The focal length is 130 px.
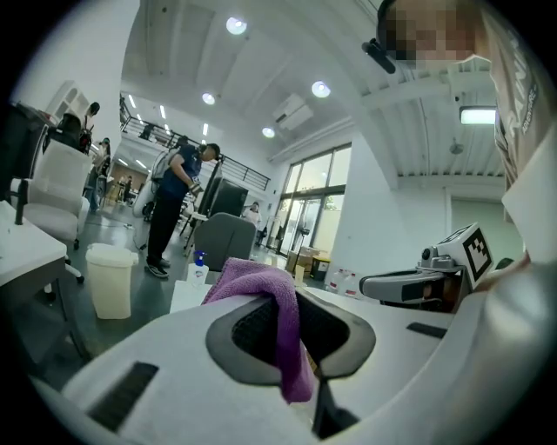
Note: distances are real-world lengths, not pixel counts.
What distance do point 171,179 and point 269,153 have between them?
21.253 ft

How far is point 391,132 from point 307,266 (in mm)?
3166

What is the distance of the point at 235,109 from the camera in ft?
15.544

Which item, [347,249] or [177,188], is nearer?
[177,188]

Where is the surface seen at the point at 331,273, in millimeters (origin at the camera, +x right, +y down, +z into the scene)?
(1156, 1201, 2899)

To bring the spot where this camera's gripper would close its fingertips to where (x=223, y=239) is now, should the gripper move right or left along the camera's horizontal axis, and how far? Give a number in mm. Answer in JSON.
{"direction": "left", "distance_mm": 399}

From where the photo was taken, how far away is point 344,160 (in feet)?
12.977

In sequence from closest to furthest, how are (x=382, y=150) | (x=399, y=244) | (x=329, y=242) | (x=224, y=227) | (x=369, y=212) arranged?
(x=224, y=227)
(x=382, y=150)
(x=399, y=244)
(x=369, y=212)
(x=329, y=242)

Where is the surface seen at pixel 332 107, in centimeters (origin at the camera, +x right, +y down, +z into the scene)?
(166.0, -379.6, 333.7)

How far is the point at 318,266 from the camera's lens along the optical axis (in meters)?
2.926

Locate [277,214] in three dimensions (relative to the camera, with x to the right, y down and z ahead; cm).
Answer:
(-22.2, -38.0, 586.8)

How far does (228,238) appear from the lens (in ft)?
2.768

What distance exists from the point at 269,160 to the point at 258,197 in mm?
2178

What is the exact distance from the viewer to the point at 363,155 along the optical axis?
120.29 inches

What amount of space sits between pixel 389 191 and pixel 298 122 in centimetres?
413.8

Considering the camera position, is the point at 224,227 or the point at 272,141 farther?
the point at 272,141

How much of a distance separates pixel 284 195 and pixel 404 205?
14.955 ft

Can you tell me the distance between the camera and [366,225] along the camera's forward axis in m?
2.626

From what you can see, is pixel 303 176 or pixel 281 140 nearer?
pixel 303 176

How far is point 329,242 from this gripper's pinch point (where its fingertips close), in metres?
3.785

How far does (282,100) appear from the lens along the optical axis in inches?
157.09

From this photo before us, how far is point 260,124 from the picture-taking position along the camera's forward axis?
5469 mm

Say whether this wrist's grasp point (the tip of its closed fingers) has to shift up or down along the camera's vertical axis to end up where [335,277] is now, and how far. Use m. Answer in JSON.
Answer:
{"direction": "down", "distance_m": 0.911}

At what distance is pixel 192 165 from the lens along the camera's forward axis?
119.3cm

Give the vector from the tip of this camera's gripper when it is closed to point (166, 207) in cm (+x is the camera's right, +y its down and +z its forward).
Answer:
(-118.1, -21.1, 97.3)

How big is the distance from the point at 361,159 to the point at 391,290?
13.197 feet

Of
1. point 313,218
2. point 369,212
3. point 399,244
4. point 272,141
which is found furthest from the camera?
point 272,141
